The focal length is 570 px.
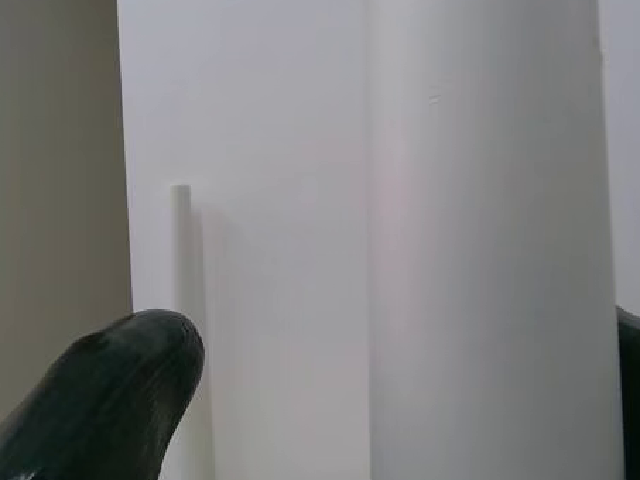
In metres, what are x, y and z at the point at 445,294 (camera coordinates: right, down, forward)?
(0.015, 0.006, 0.067)

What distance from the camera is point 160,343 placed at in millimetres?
81

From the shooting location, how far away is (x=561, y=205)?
67 millimetres

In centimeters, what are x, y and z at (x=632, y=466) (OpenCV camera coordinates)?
(4.0, 2.9, 7.2)

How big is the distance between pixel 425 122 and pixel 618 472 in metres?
0.05

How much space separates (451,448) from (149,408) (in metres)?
0.04

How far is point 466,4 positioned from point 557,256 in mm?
31

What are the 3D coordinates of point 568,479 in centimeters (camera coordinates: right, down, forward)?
(2.9, 2.8, 6.5)

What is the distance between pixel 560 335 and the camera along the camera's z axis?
2.58 inches

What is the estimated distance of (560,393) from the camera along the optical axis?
65mm

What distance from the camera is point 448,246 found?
0.07 meters

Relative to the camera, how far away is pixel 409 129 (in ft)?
0.23

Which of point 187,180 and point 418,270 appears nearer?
point 418,270

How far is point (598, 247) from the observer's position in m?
0.07

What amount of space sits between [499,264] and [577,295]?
1.1 centimetres

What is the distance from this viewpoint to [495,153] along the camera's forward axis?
0.07 meters

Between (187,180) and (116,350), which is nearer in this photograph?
(116,350)

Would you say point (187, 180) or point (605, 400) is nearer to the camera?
point (605, 400)

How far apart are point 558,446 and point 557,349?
1.1 cm

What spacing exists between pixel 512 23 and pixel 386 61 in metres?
0.02

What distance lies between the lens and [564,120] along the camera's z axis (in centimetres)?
6.8
